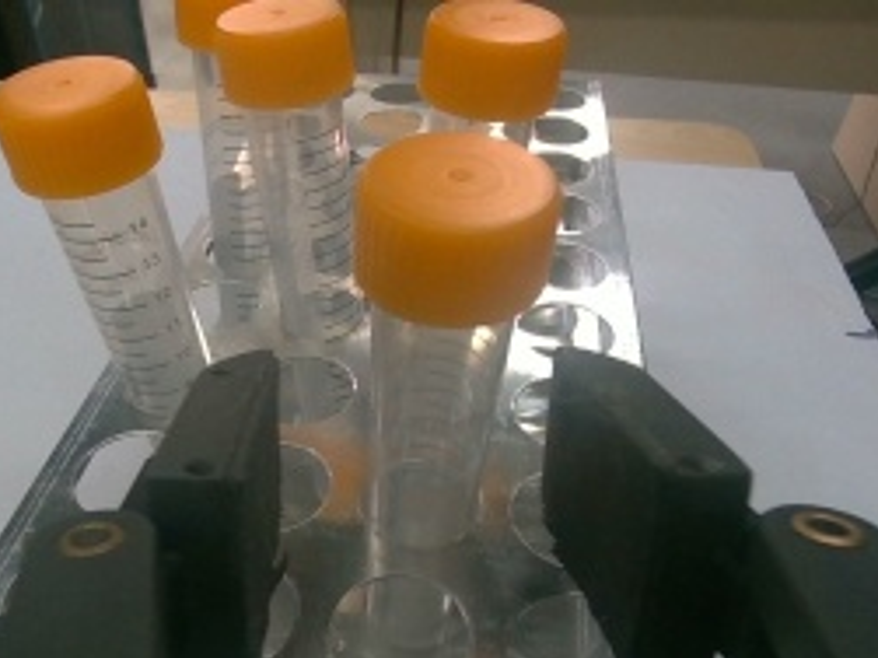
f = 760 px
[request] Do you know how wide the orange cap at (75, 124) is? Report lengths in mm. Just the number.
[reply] 19
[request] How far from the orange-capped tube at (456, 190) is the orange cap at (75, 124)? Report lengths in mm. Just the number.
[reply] 55
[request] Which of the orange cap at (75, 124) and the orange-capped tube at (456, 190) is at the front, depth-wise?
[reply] orange-capped tube
